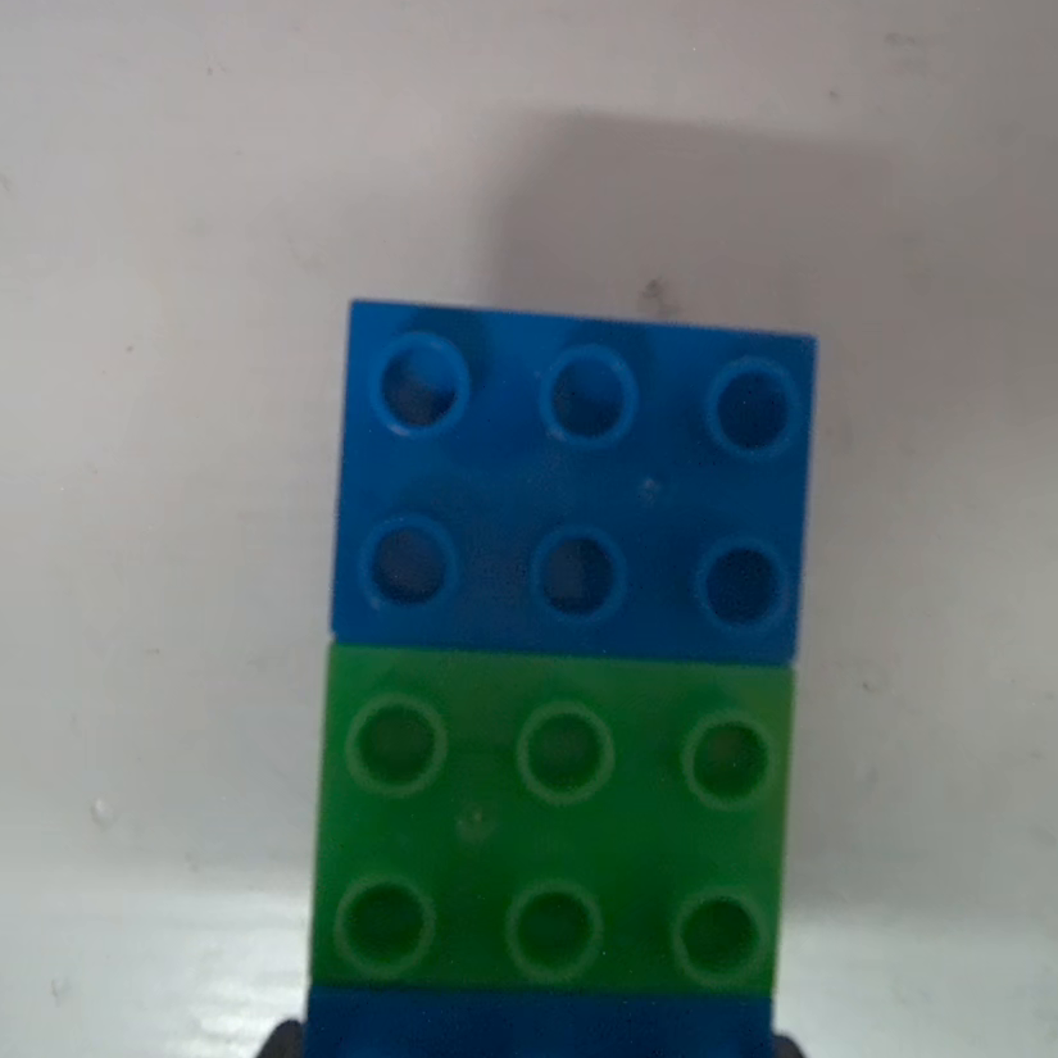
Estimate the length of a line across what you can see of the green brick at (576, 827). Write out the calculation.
Real size ≈ 4.2 cm
Edges: (320, 814), (782, 838)
Size in pixels = √((782 - 320)² + (838 - 814)²) = 463 px
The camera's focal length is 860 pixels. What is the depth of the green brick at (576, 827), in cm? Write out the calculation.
Distance = focal length · real size / size in pixels = 860 · 4.2 / 463 = 7.8 cm
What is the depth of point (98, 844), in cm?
12.6
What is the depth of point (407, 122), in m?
0.130
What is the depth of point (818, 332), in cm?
13.0
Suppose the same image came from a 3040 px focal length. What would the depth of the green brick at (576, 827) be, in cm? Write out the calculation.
Distance = focal length · real size / size in pixels = 3040 · 4.2 / 463 = 27.6 cm
